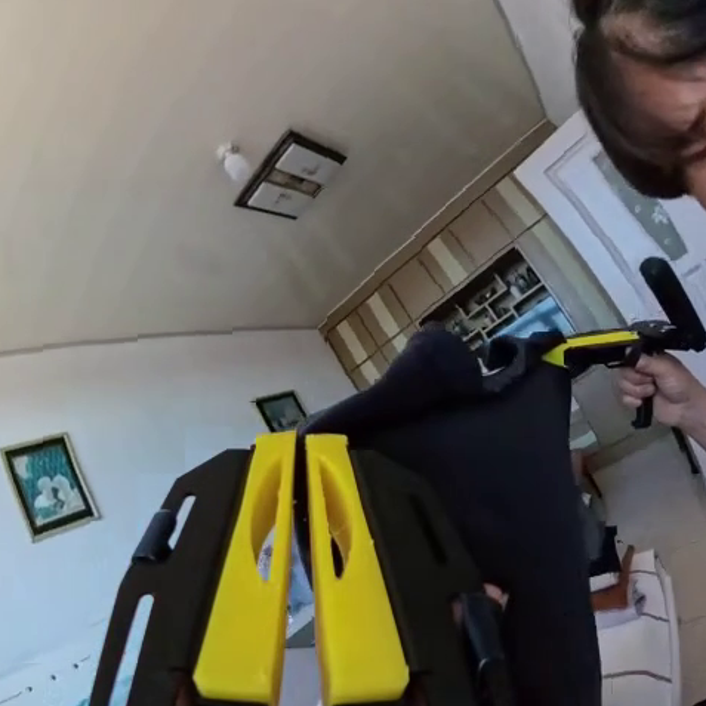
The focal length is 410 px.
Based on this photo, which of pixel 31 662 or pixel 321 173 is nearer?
pixel 31 662

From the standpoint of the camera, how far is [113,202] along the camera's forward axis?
7.298 feet

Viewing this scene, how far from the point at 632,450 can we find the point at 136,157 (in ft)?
15.126

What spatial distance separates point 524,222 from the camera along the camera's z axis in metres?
3.978

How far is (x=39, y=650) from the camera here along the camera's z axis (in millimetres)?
1464

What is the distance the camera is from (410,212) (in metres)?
4.154

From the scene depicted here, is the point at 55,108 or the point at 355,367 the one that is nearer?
the point at 55,108

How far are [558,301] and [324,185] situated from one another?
241.6 centimetres

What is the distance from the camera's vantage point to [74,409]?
259.9 centimetres

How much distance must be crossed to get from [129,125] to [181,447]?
7.572ft

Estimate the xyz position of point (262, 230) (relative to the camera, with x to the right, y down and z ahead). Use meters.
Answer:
(-0.691, -1.001, 3.253)

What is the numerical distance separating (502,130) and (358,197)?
1606 mm

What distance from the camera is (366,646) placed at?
0.059 metres

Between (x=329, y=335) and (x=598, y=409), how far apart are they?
315.3 cm

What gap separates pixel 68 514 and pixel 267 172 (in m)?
2.619

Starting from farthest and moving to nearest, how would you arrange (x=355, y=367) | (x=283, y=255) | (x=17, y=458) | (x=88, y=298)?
(x=355, y=367) > (x=283, y=255) > (x=88, y=298) > (x=17, y=458)

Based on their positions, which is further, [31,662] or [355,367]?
[355,367]

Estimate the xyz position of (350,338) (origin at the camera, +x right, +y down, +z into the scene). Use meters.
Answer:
(-0.031, -0.181, 5.048)

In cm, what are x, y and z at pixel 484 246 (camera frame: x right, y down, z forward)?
(136.3, -112.0, 422.4)

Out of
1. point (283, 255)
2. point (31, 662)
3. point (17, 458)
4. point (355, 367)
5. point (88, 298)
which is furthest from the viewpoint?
point (355, 367)

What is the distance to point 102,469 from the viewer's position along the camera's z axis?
8.084ft

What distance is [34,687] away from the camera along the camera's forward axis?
130.1 cm

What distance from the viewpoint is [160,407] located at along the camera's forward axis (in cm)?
310.0
